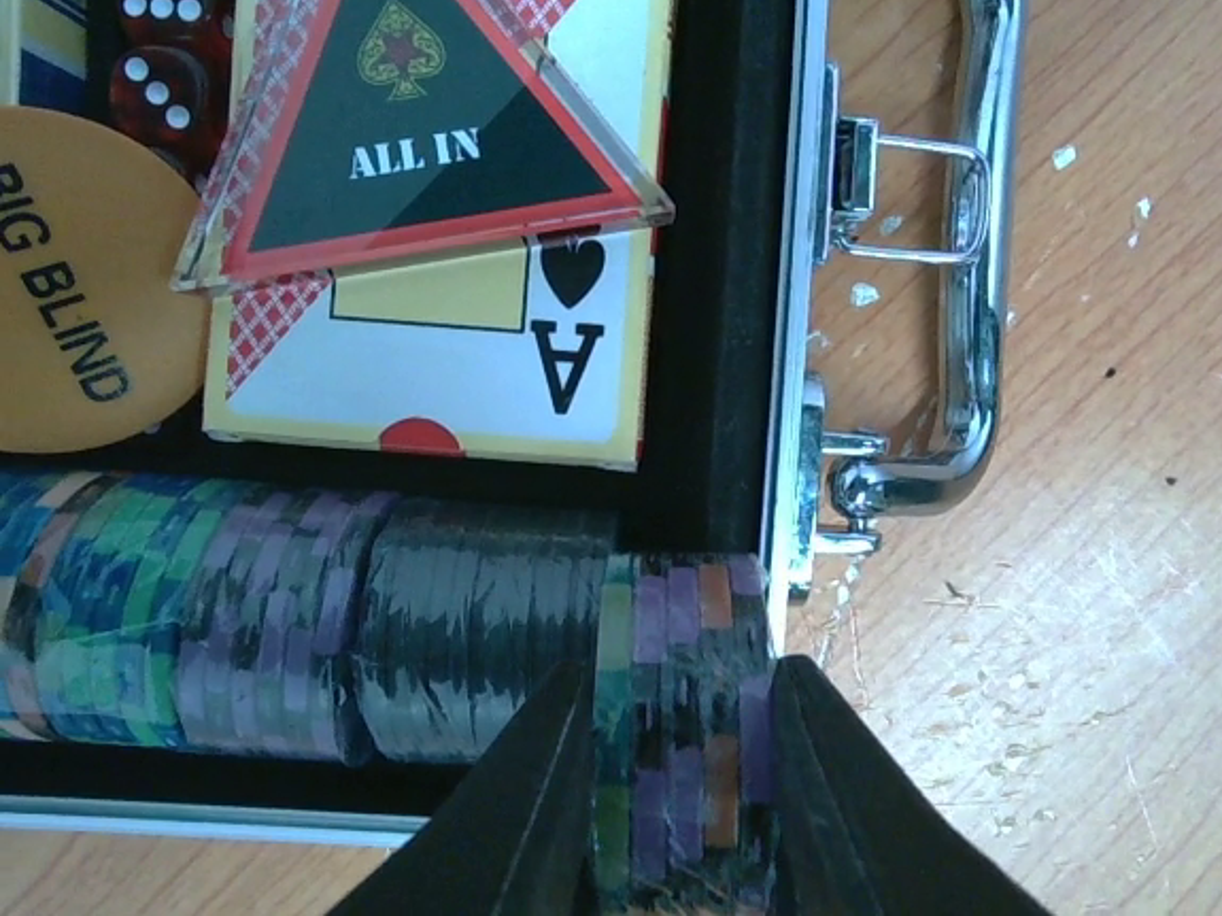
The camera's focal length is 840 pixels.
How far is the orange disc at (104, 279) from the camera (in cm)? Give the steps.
Real span ≈ 4.6 cm
Endpoints: (104, 128), (104, 443)
Apparent span = 443 - 128 = 315 px
Depth = focal length · real span / apparent span = 840 · 4.6 / 315 = 12.3 cm
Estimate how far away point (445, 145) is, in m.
0.117
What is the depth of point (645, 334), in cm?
12.3
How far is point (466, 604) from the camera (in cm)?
11.2
